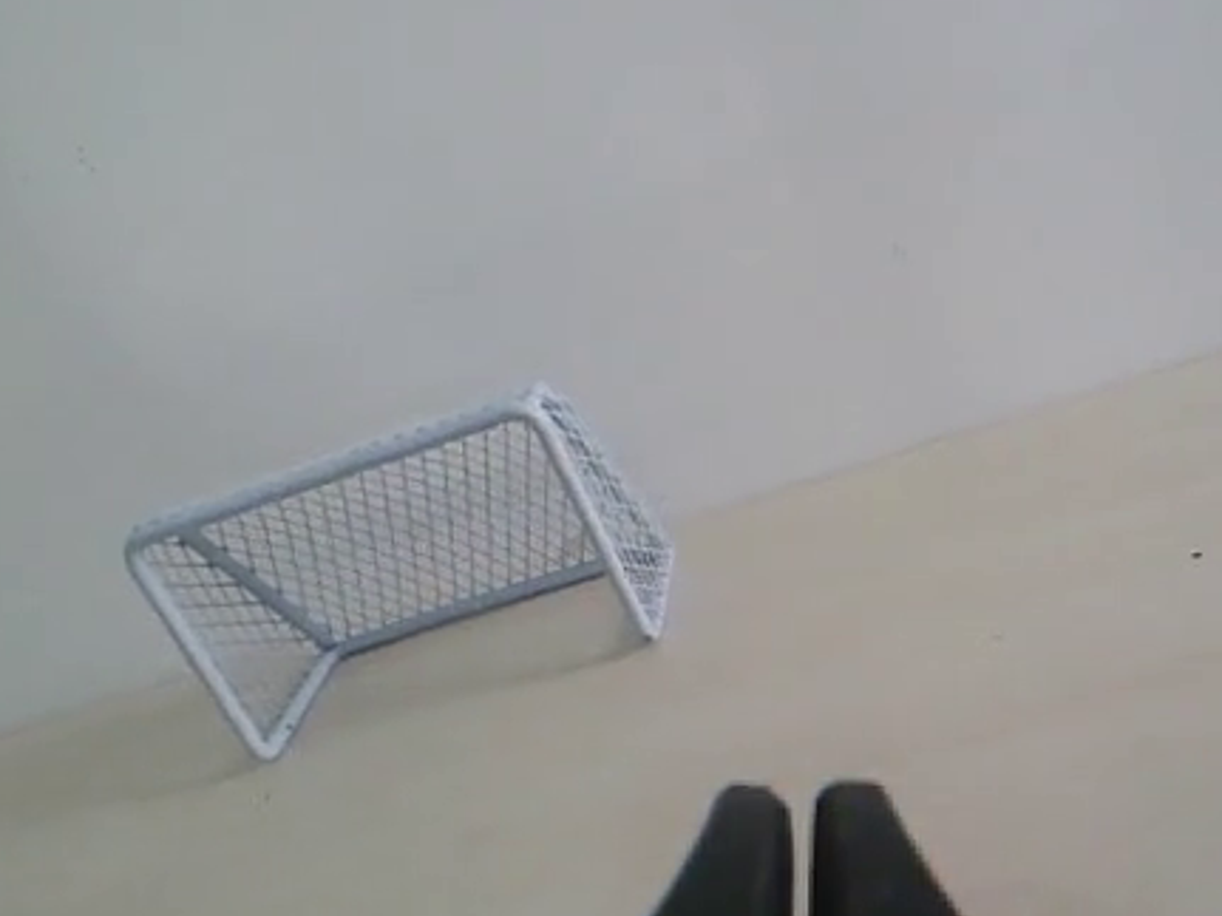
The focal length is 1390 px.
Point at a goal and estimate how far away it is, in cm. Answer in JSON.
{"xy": [472, 511], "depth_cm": 71.3}
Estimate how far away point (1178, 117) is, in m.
0.646
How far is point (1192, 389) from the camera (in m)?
0.687
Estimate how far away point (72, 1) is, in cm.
62.2
